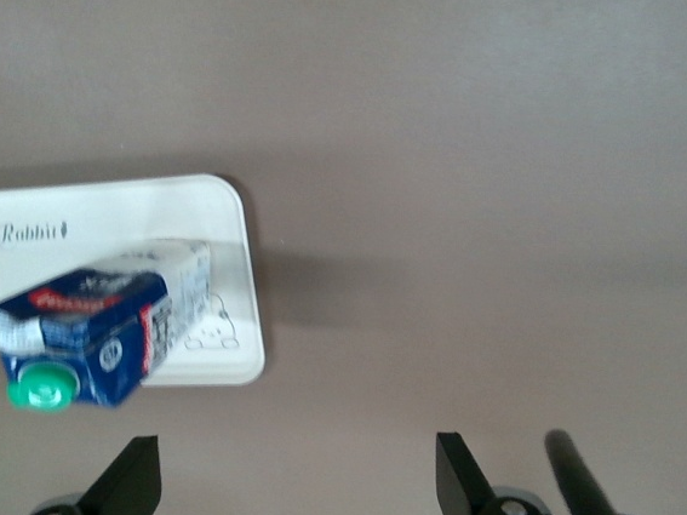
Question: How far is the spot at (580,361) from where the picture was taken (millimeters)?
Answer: Approximately 457 mm.

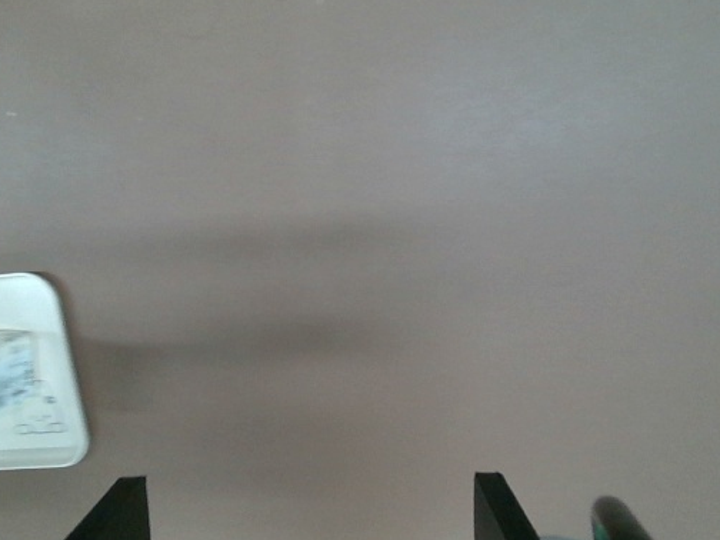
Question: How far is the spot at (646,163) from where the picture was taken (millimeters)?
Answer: Approximately 488 mm.

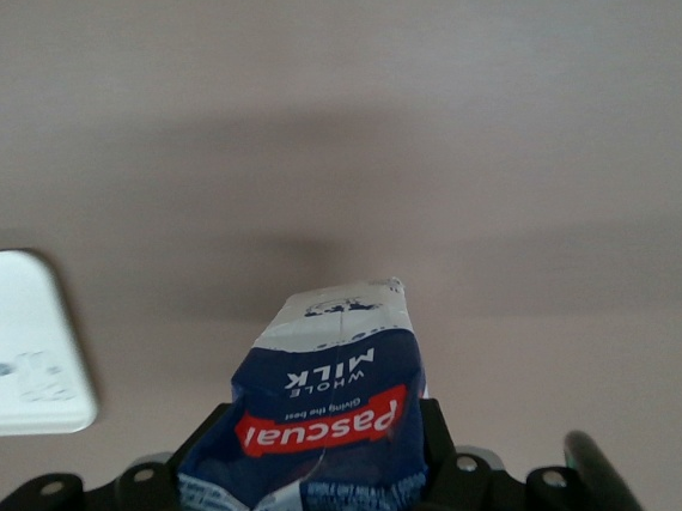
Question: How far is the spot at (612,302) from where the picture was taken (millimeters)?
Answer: Approximately 420 mm.

